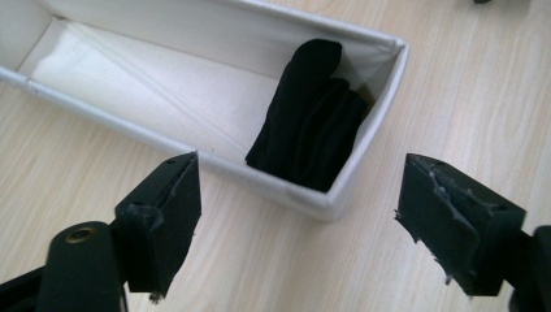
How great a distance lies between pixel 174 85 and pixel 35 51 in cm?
19.8

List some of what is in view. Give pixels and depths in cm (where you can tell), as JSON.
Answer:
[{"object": "black sock", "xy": [306, 117], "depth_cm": 18.5}, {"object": "white box", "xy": [195, 147]}]

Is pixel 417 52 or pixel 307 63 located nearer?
pixel 307 63

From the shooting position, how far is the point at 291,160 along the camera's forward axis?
0.184 meters

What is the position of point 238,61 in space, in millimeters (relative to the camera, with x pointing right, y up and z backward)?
(-35, 88, -263)

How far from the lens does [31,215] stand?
0.285 metres

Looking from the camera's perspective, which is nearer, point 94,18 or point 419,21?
point 419,21

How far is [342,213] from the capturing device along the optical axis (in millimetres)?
229

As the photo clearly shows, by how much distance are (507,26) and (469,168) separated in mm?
139

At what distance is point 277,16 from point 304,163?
0.092m

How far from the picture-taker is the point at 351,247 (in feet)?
0.727

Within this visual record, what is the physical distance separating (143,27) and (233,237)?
0.733 feet

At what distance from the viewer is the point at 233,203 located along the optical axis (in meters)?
0.248

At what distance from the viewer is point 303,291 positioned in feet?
0.719

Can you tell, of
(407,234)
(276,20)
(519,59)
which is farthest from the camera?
(519,59)

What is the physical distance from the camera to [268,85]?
26.9 cm

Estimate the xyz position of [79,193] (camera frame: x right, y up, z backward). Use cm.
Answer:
(-19.7, -3.7, -28.1)

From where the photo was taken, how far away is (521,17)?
0.250 metres
